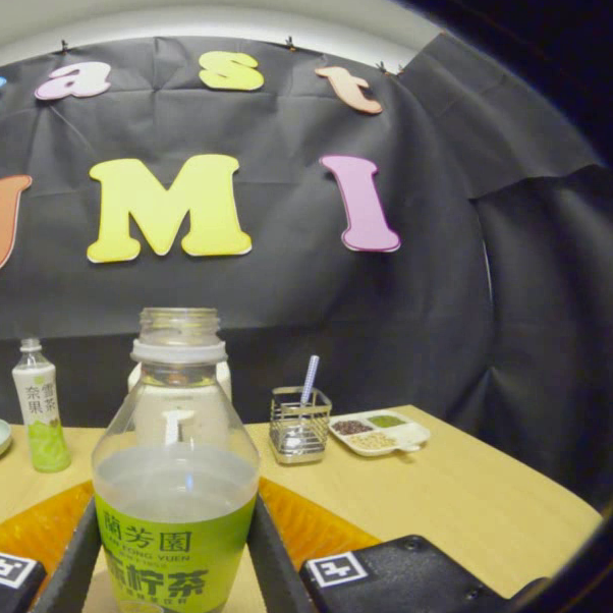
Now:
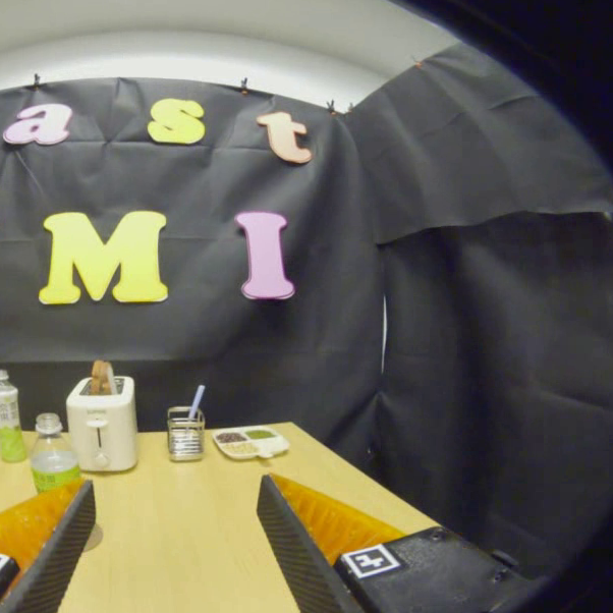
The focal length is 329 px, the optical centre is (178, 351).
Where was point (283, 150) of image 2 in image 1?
[351, 99]
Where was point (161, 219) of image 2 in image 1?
[232, 162]
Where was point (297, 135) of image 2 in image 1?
[361, 88]
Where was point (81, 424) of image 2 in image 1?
[154, 415]
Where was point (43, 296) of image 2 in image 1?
[93, 253]
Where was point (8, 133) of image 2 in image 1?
[40, 91]
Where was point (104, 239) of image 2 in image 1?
[166, 185]
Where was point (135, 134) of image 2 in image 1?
[187, 83]
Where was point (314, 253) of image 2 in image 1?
[409, 204]
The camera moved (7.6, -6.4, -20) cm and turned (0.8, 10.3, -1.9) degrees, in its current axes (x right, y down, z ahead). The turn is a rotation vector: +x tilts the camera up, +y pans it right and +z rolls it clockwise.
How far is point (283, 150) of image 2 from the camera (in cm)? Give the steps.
Same point in image 1: (351, 99)
Lens distortion: too large to triangulate
Depth by eye ~ 83.7 cm
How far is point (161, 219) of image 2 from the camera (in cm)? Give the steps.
Same point in image 1: (232, 162)
Lens distortion: too large to triangulate
Depth by eye ~ 83.8 cm
